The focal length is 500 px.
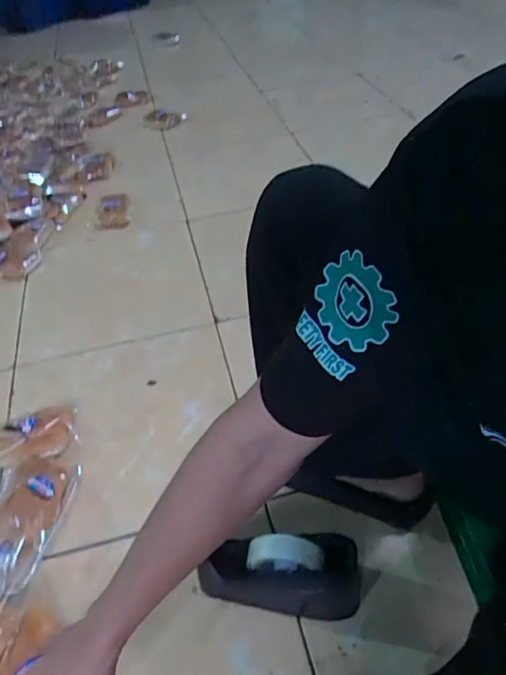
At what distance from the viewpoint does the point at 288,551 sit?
1.961ft

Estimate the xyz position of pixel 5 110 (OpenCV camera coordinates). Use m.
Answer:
(-0.955, -0.875, 1.945)

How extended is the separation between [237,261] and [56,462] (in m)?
0.561

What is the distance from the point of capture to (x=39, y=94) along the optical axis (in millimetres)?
2073

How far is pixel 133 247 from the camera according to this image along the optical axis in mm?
1297

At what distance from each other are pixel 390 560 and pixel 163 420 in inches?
16.76

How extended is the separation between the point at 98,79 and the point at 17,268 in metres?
1.427

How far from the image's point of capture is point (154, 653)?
0.613m

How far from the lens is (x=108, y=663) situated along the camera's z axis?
0.447 meters

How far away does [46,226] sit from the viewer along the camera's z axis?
130.7cm

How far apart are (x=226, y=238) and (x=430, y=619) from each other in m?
1.015

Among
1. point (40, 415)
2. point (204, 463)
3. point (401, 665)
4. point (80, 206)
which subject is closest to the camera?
point (204, 463)

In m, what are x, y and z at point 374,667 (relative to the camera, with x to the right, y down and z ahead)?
(0.145, 0.395, 0.603)

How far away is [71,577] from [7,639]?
9.6 cm

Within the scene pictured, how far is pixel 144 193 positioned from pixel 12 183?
0.361 m

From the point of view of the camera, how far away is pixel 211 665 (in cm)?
61.0

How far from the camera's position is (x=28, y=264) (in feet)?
3.927

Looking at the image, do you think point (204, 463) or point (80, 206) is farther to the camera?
point (80, 206)

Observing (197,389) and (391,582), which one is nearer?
(391,582)

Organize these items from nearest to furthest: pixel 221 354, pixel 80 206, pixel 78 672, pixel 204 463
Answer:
1. pixel 204 463
2. pixel 78 672
3. pixel 221 354
4. pixel 80 206

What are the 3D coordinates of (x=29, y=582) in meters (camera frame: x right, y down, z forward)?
(-0.292, 0.320, 0.659)

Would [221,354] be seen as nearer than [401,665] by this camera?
No

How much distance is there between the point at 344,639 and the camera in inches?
24.52
